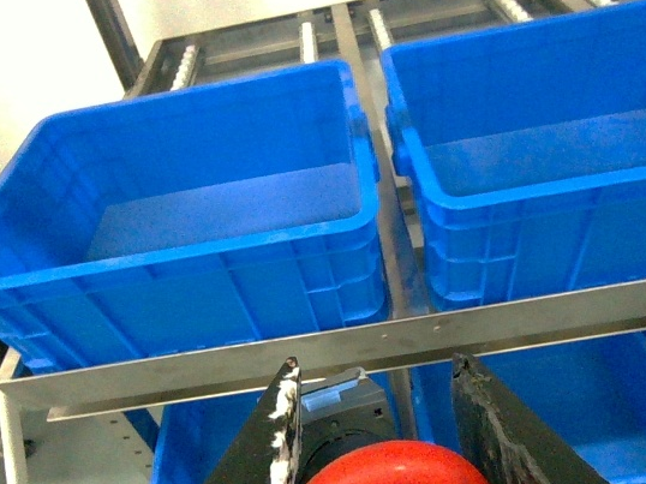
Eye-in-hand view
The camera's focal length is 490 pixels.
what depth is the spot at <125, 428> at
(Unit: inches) 31.3 in.
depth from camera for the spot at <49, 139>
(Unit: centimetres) 64.8 cm.
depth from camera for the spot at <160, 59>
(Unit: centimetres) 113.5 cm.
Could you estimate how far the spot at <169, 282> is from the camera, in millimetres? 438 mm.
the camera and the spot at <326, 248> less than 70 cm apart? Yes.
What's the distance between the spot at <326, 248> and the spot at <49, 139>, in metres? 0.450 m.
